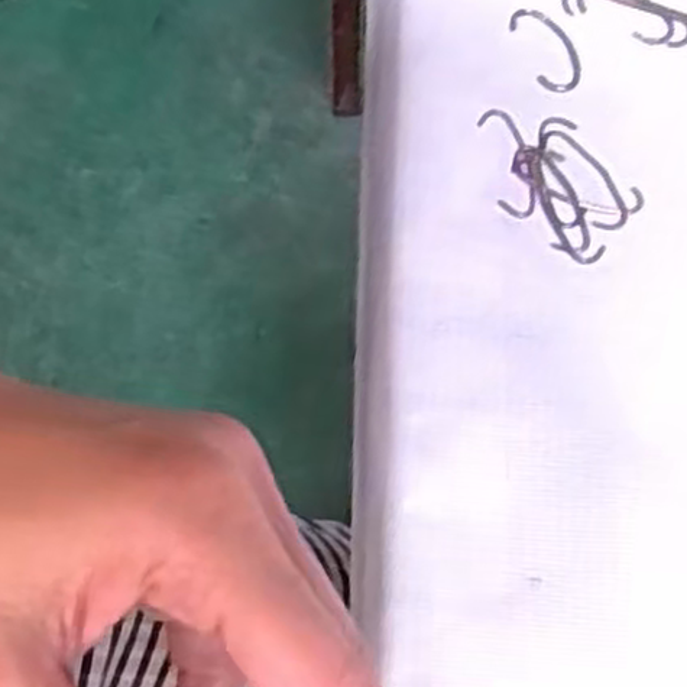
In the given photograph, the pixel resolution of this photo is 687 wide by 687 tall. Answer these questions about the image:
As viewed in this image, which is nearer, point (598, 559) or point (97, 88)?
point (598, 559)

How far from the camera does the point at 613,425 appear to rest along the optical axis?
0.320m

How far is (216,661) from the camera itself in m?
0.225

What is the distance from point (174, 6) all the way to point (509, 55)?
114.0 cm

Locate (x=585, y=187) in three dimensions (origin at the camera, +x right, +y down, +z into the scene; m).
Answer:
(0.077, -0.050, 0.358)

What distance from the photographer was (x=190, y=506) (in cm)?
18.1

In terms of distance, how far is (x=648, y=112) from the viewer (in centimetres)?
37.0

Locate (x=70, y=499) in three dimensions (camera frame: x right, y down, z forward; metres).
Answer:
(-0.046, 0.026, 0.182)

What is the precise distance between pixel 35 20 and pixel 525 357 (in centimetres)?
126.4

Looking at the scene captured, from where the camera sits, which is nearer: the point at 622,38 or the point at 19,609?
the point at 19,609

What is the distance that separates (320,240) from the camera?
1273 millimetres

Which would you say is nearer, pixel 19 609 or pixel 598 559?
pixel 19 609

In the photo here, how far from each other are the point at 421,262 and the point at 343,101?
40.92 inches

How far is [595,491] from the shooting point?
31.4 centimetres

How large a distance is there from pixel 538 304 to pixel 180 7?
3.948ft

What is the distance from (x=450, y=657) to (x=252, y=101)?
1.137 meters

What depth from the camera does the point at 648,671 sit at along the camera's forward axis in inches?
11.67

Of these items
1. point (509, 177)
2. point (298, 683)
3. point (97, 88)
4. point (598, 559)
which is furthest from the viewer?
point (97, 88)

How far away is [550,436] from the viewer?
31.9cm

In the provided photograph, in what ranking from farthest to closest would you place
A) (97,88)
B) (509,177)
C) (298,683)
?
1. (97,88)
2. (509,177)
3. (298,683)

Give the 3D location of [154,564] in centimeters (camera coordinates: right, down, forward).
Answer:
(-3.1, 3.6, 18.0)

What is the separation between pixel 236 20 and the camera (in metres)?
1.421

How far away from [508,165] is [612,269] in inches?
1.89
